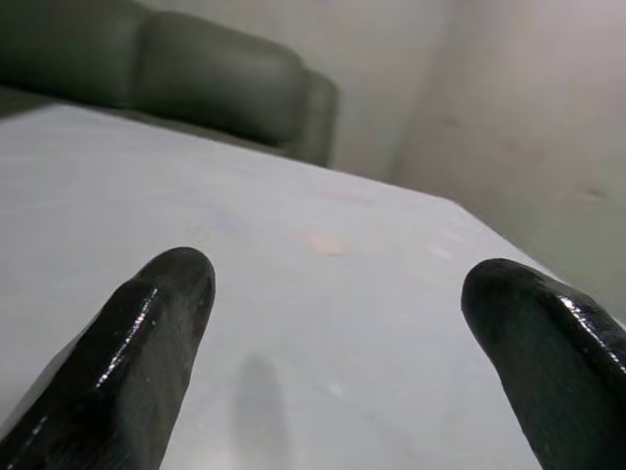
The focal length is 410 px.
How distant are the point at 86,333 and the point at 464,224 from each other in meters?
0.714

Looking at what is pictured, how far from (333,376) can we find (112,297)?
19.9 centimetres

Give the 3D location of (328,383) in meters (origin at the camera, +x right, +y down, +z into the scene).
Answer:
(0.009, 0.088, 0.242)

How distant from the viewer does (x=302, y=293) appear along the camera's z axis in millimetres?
334

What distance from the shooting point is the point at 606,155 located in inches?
34.79

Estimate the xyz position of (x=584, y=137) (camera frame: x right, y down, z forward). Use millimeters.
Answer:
(631, -227, 937)

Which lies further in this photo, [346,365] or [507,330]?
[346,365]

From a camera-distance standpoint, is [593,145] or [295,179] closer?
[295,179]

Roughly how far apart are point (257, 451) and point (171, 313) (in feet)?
0.460

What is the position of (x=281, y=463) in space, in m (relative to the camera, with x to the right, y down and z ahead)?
(-0.014, 0.103, 0.183)

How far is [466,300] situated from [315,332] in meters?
0.196

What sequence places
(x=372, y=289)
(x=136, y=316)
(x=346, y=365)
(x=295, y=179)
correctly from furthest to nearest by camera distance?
(x=295, y=179), (x=372, y=289), (x=346, y=365), (x=136, y=316)

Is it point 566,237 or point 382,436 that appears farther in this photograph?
point 566,237

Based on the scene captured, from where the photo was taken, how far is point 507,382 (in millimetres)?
85

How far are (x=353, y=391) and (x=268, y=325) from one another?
7.2cm

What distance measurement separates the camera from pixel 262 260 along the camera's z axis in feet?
1.201

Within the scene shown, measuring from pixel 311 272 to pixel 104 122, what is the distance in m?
0.545

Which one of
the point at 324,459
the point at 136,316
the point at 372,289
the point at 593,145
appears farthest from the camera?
the point at 593,145

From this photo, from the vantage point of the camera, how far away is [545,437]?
0.237 ft

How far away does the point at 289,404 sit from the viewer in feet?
0.714

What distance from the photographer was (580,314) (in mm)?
69

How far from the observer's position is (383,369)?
0.271 meters

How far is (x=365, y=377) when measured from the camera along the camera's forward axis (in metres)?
0.258
